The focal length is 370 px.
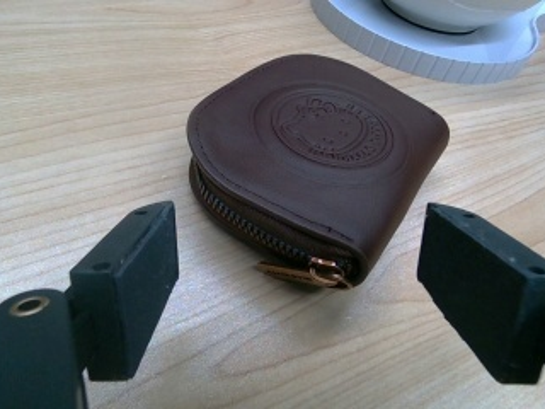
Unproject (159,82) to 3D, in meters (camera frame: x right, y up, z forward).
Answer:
(-0.060, 0.064, 0.192)

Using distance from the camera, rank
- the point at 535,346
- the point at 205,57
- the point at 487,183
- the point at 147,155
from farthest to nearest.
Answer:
the point at 205,57
the point at 487,183
the point at 147,155
the point at 535,346

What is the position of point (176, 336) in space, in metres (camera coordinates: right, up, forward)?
(-0.031, -0.042, 0.117)

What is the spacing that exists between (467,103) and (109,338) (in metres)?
0.237

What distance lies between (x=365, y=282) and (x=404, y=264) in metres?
0.020

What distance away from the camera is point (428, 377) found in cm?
12.3

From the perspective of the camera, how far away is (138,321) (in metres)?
0.073

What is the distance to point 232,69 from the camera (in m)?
0.210

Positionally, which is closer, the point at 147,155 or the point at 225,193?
the point at 225,193

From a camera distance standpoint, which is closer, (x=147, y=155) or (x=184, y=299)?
(x=184, y=299)

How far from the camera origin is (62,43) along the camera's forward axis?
0.653 ft

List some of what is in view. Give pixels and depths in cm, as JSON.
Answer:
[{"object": "brown coin pouch", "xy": [321, 144], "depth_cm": 13.9}]

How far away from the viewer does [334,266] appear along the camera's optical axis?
0.374 ft

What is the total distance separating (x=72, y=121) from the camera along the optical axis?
16.6 cm

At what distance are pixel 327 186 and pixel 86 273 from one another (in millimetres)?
83

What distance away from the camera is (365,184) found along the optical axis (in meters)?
0.130

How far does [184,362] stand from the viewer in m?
0.113
